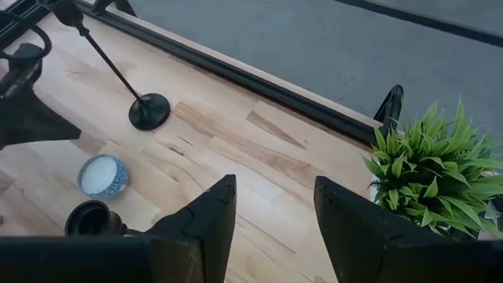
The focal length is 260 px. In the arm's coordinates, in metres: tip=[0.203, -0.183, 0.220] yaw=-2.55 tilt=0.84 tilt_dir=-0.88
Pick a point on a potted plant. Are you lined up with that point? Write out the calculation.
Potted plant: pixel (440, 173)
Going straight down, the gripper lands at: (281, 243)
Error right in the image ≈ 0.131 m
Error up in the image ≈ 0.037 m
Image right, in the arm's axes = (cos(yaw), sin(yaw)) = (cos(-2.55), sin(-2.55)) = (-0.830, -0.558)
Image up, in the arm's axes = (-sin(yaw), cos(yaw)) = (0.558, -0.830)
Move = error right · image right + error up · image up = 0.131 · (-0.830, -0.558) + 0.037 · (0.558, -0.830) = (-0.088, -0.104) m
Goal = tip + move = (0.203, -0.183) + (-0.088, -0.104) = (0.115, -0.287) m
Distance to move = √((-0.088)² + (-0.104)²) = 0.136 m
Lined up (within 0.02 m)? 0.136 ≥ 0.02, so no
